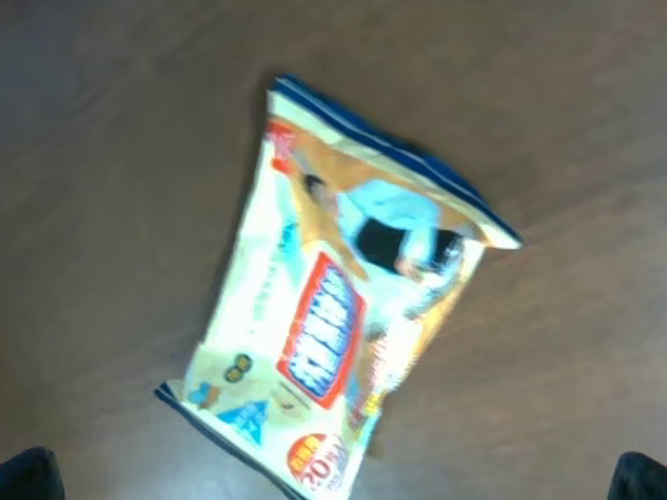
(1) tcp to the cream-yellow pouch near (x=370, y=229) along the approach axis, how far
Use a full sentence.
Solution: The axial distance from the jaws to the cream-yellow pouch is 185 mm.
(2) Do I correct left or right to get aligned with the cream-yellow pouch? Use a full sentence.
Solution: Aligning the TCP with the cream-yellow pouch requires a shift to the right.
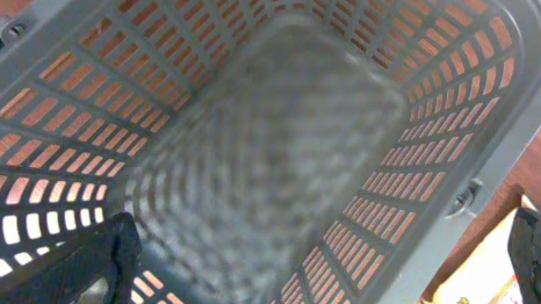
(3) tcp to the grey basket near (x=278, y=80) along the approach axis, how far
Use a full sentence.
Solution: The axial distance from the jaws to the grey basket is 380 mm.
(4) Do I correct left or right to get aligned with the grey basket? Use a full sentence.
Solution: Aligning the TCP with the grey basket requires a shift to the left.
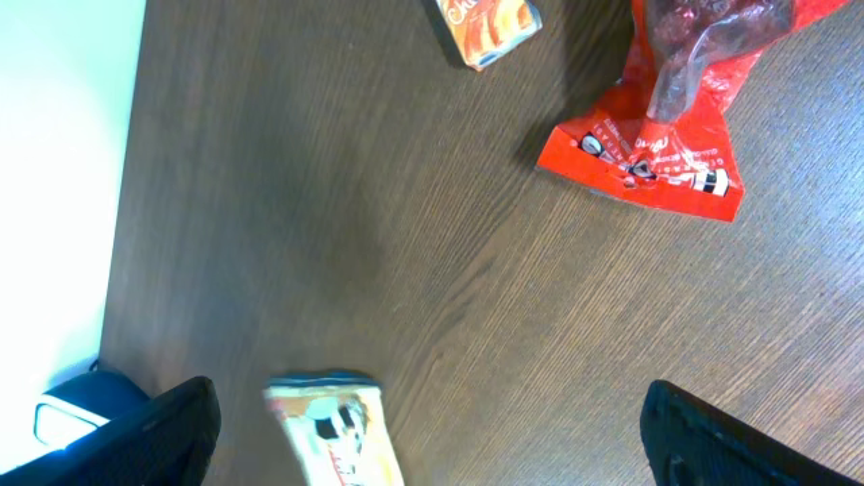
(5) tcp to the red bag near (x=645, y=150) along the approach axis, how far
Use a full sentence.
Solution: The axial distance from the jaws to the red bag is 174 mm.
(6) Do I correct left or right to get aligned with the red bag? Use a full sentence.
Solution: Aligning the TCP with the red bag requires a shift to the right.
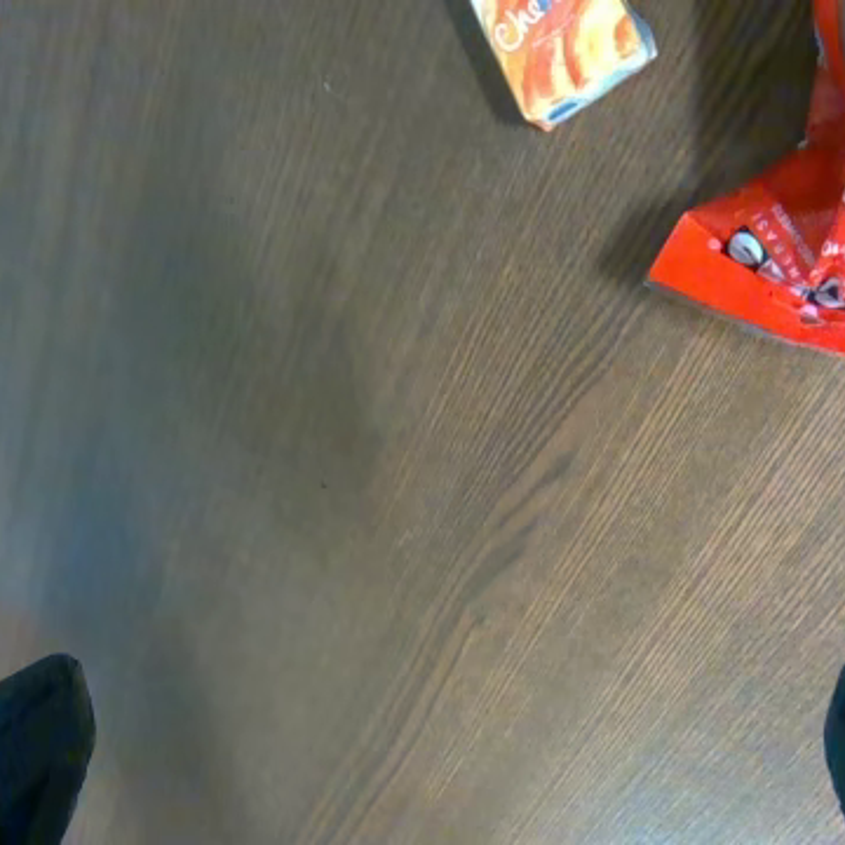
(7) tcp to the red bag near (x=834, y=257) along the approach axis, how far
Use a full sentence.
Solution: The axial distance from the jaws to the red bag is 175 mm.
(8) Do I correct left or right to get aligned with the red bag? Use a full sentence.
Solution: Aligning the TCP with the red bag requires a shift to the right.
